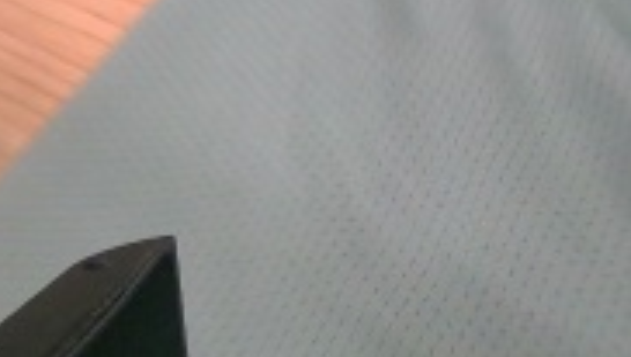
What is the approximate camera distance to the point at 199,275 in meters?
0.16

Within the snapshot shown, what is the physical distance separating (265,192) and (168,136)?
3.1 centimetres

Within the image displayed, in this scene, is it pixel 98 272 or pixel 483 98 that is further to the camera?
pixel 483 98

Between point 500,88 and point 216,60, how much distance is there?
0.234ft

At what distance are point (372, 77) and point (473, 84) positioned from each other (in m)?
0.02

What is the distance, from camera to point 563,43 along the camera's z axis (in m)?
0.16

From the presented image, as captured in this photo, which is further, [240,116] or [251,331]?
[240,116]

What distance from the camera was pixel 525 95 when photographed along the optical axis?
15.7cm

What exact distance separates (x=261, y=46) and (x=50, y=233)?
65 millimetres

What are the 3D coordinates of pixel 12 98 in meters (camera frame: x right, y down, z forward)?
(-0.076, -0.020, 0.208)

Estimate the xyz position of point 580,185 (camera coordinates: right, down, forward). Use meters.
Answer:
(0.052, 0.001, 0.142)

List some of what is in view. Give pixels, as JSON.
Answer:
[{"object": "dotted mesh", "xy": [480, 240]}]

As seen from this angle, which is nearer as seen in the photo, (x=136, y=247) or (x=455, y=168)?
(x=136, y=247)

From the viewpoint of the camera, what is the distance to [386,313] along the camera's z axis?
0.14 meters

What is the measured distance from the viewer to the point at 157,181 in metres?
0.18

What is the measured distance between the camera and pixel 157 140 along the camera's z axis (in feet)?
0.60

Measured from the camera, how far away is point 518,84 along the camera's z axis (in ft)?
0.52

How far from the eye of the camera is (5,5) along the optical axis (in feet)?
0.76
